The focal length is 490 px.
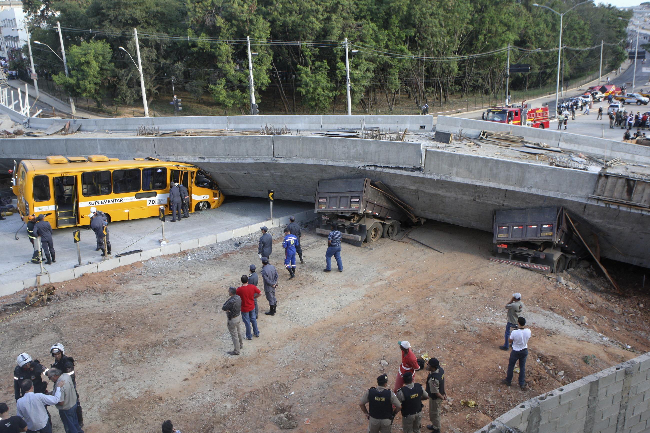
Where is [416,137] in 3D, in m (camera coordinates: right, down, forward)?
(3.89, -3.34, 20.61)

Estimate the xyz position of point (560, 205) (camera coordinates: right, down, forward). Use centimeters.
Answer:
(690, -33, 1427)

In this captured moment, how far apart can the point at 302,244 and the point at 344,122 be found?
837 centimetres

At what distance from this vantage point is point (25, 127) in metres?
28.2

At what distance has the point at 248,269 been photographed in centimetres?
1412

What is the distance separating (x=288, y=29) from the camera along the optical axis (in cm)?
4241

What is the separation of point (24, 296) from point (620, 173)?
629 inches

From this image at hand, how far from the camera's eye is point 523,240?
14547 mm

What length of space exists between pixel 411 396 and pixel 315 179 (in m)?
12.1

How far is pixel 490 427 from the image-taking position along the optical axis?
246 inches

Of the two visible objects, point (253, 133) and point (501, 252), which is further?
point (253, 133)

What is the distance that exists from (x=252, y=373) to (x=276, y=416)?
4.33ft

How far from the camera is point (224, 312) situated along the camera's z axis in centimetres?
1151

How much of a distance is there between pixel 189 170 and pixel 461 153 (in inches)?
388

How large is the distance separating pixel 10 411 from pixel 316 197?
37.7 feet

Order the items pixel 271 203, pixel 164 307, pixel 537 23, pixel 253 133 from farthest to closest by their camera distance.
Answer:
1. pixel 537 23
2. pixel 253 133
3. pixel 271 203
4. pixel 164 307

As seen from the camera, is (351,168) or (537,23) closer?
(351,168)

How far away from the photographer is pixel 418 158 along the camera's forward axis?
15930 millimetres

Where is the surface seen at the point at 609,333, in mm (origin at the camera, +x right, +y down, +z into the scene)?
(6692, 2747, 11461)

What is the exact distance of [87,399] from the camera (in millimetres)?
8227

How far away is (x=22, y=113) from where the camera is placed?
32.7 metres

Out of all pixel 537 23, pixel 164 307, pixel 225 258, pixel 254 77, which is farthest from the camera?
pixel 537 23

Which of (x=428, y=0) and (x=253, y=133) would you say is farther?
(x=428, y=0)
